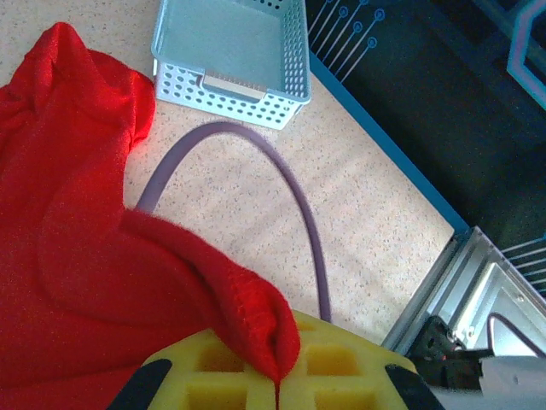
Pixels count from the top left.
### Along the camera's viewing axis, how much farther is the spot at pixel column 220, row 25 than the spot at pixel column 286, row 107 (cm)? Number only.
9.8

### Find the depth of the worktop near column 375, row 196. I need it in cm. Number only.
53.8

### For this image, is the spot at pixel column 83, row 75 less than 20 cm away from the camera? Answer yes or no.
no

### What's the range from the camera to the spot at pixel column 307, row 296 (cm)? Number only.
42.1

### Say which is nearer to the lens: the spot at pixel column 345, row 257 or the spot at pixel column 431, row 224.
spot at pixel column 345, row 257

### How far does the camera sit from the spot at pixel column 165, row 186 (cm)? Number only.
40.9

